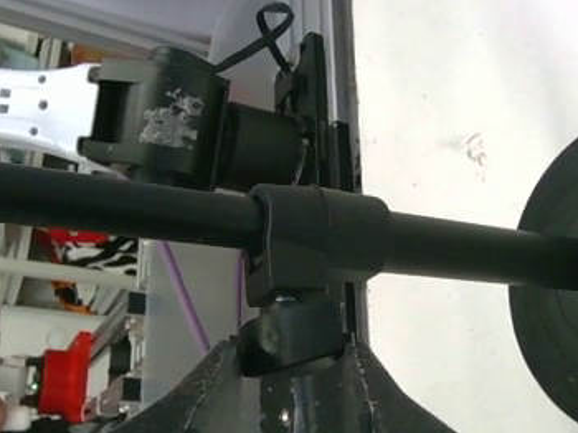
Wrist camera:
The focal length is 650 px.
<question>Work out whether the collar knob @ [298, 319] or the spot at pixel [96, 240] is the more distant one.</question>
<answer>The spot at pixel [96, 240].</answer>
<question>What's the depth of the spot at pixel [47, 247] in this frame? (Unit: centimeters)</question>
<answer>209.7 centimeters.</answer>
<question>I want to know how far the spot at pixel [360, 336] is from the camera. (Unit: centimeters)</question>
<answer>38.2 centimeters.</answer>
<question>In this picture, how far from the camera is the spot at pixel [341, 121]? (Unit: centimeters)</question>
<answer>46.6 centimeters.</answer>
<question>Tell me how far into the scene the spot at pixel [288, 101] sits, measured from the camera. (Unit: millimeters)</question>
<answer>513 millimeters.</answer>
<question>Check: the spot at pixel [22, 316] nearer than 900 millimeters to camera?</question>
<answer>No.</answer>
